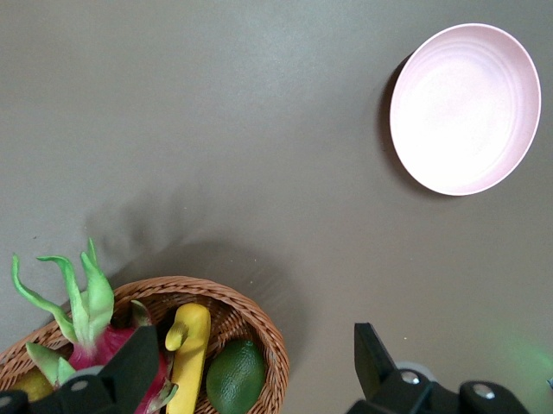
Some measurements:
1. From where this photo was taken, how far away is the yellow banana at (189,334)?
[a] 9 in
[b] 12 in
[b] 12 in
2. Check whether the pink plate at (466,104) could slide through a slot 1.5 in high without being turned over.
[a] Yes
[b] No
[a] Yes
